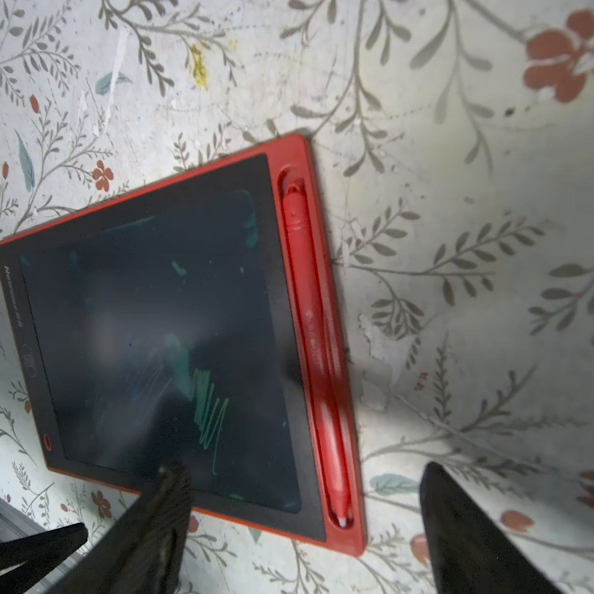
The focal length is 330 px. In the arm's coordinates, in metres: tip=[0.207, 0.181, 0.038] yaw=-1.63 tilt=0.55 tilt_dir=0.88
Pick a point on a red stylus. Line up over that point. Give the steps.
Red stylus: pixel (294, 201)
Spot straight below the gripper: (342, 435)
Offset right in the picture ≈ -0.018 m
Offset up in the picture ≈ 0.076 m
Picture right, in the arm's axes = (cos(yaw), sin(yaw)) = (cos(-1.63), sin(-1.63)) = (-0.059, -0.998)
Picture up, in the arm's axes = (-sin(yaw), cos(yaw)) = (0.998, -0.059)
Move = offset right · picture right + offset up · picture up = -0.018 · (-0.059, -0.998) + 0.076 · (0.998, -0.059) = (0.077, 0.013) m
Goal = tip + move = (0.207, 0.181) + (0.077, 0.013) = (0.284, 0.194) m
Length of the move = √(0.077² + 0.013²) = 0.078 m
Already lined up (within 0.02 m)? 0.078 ≥ 0.02, so no
